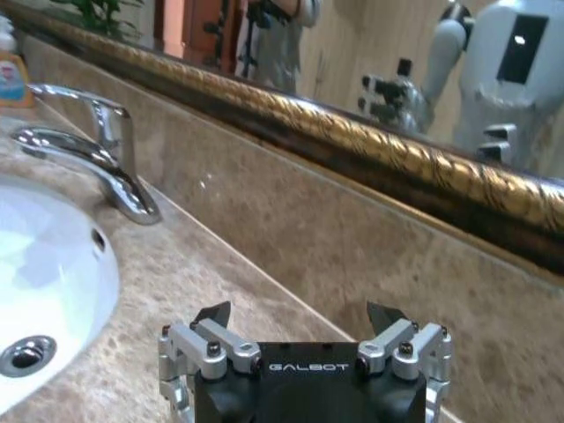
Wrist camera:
how far away is the tap @ <110, 167> from the camera in this shot
Give it in millimeters. 416 millimetres
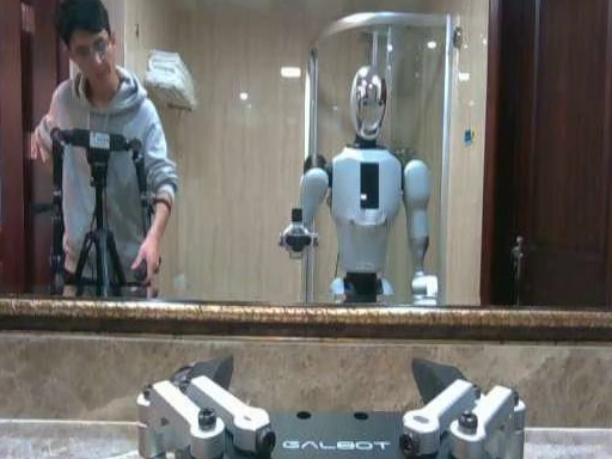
how far away is pixel <336, 121> from the camera in this shot
Give it in millimeters. 1639 millimetres
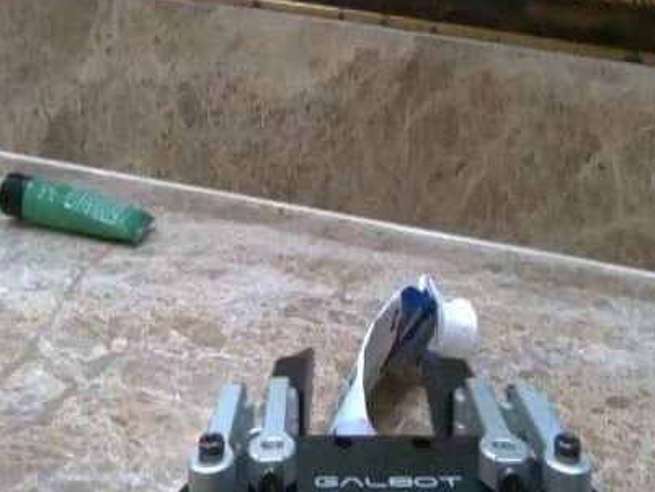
how far away is the small white tube @ <391, 352> from the camera in this shot
Give it in millimeters. 276 millimetres
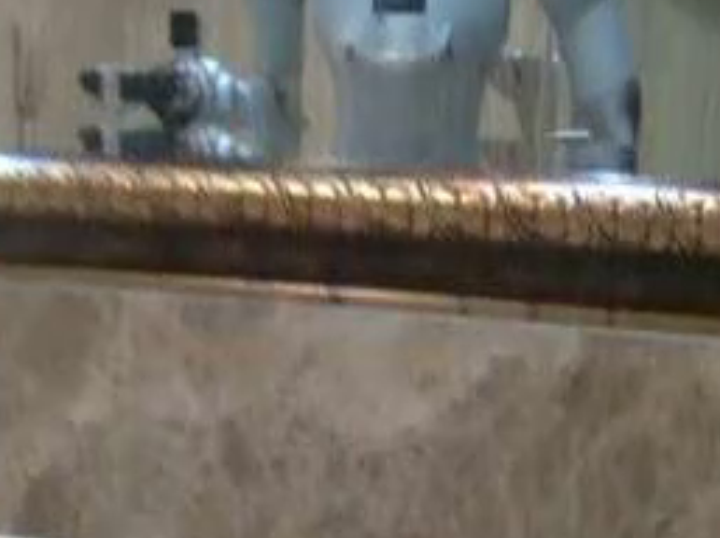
how far away is pixel <180, 88> from the camera in this shot
Give it in millimeters. 1180 millimetres
